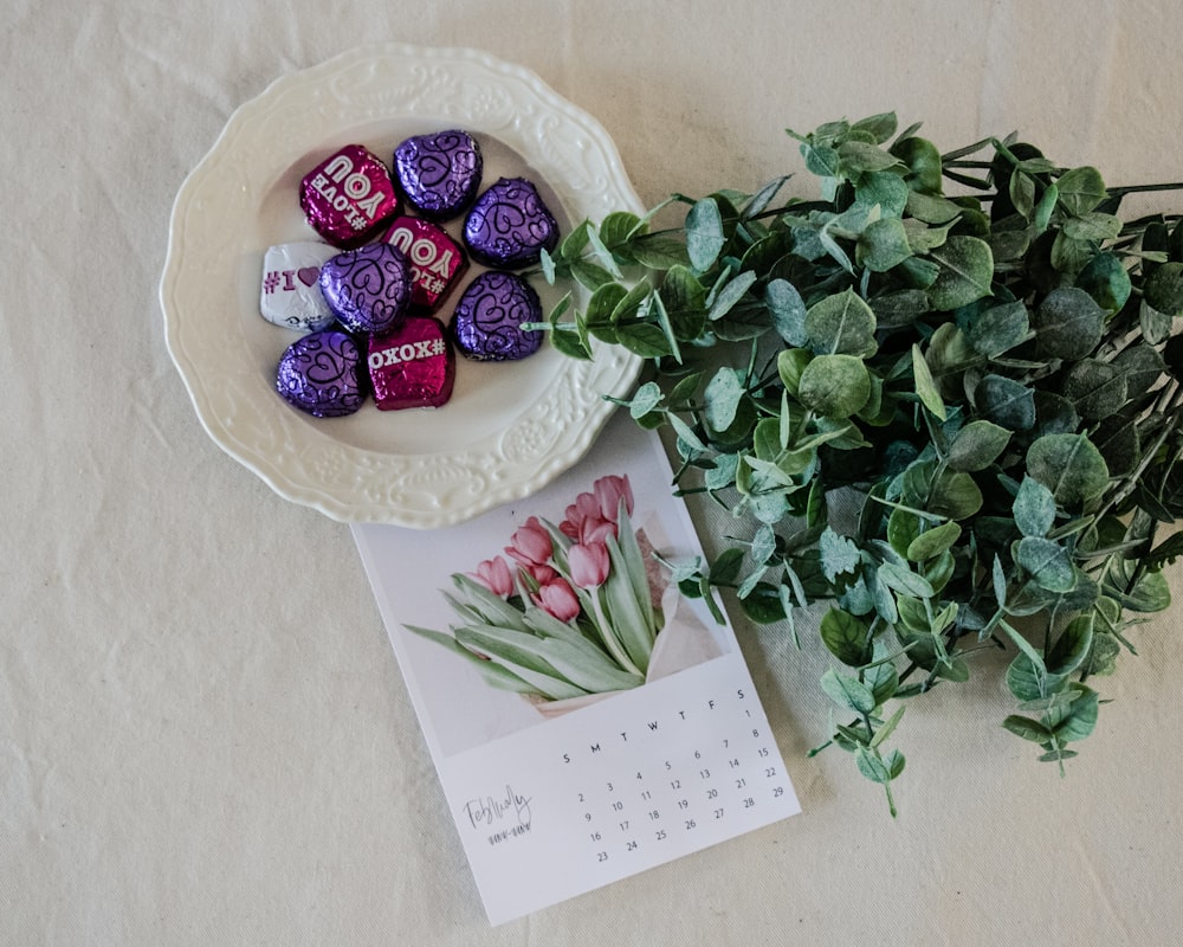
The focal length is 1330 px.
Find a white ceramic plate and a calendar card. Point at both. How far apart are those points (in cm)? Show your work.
White ceramic plate: at (266, 212), depth: about 46.0 cm
Calendar card: at (576, 682), depth: about 47.6 cm
Offset across the image: about 19.7 cm
Depth offset = 47.6 - 46.0 = 1.6 cm
Straight-line distance = sqrt(offset across the image^2 + depth offset^2) = sqrt(19.7^2 + 1.6^2) = 19.8 cm
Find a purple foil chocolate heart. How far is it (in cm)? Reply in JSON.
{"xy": [510, 225], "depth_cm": 45.0}
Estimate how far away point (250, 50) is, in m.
0.475
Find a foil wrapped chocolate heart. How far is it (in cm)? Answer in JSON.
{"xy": [348, 197], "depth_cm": 45.2}
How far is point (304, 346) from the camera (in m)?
0.452
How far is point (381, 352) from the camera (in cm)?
45.1
